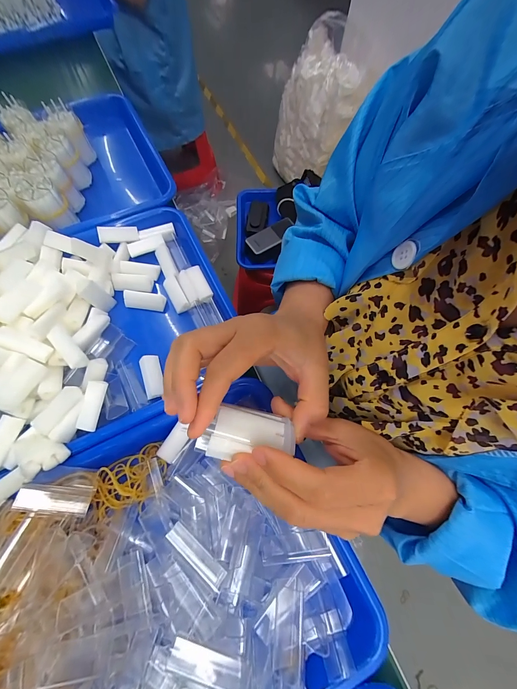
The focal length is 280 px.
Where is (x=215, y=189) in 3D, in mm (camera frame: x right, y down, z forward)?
(-185, -665, 1205)

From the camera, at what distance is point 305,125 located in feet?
3.62

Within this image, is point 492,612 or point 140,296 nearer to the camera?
point 492,612

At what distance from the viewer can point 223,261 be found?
127.7 centimetres

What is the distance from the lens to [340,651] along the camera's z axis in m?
0.22

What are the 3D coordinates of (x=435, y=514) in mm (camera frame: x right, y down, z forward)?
(138, 133, 220)

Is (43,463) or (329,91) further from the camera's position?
(329,91)

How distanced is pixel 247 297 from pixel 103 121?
0.45 meters

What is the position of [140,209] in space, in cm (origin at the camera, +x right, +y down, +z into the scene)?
(-15.3, -17.6, 36.5)

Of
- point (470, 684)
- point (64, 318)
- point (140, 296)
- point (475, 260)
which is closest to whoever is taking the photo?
point (475, 260)

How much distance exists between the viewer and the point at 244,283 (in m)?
0.75

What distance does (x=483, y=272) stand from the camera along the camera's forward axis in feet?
0.56

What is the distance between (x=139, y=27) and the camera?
834 millimetres

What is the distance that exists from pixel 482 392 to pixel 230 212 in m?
1.27

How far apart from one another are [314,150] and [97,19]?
2.538 feet

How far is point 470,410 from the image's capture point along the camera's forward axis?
19.0 cm

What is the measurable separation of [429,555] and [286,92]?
1476 mm

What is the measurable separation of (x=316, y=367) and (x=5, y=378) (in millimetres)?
268

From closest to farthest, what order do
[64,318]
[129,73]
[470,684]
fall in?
[64,318] → [129,73] → [470,684]

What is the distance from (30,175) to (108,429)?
12.29 inches

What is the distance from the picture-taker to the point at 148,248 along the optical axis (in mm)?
359

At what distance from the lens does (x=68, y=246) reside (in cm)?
33.3

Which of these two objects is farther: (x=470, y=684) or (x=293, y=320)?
(x=470, y=684)
